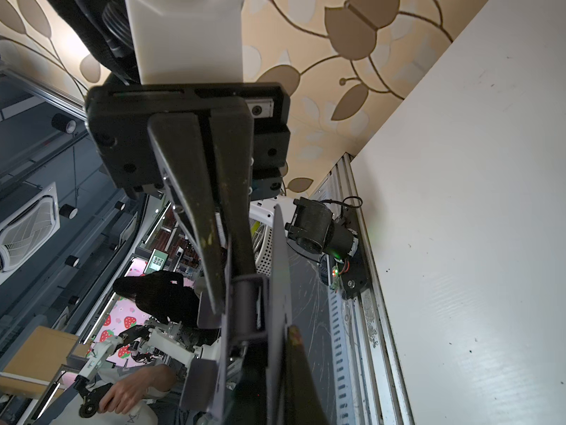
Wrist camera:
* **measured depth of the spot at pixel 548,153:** 26.2 cm
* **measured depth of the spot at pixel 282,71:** 59.6 cm
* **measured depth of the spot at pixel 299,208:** 44.9 cm
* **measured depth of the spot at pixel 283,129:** 15.6 cm
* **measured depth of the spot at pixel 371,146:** 59.8 cm
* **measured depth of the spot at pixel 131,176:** 12.7 cm
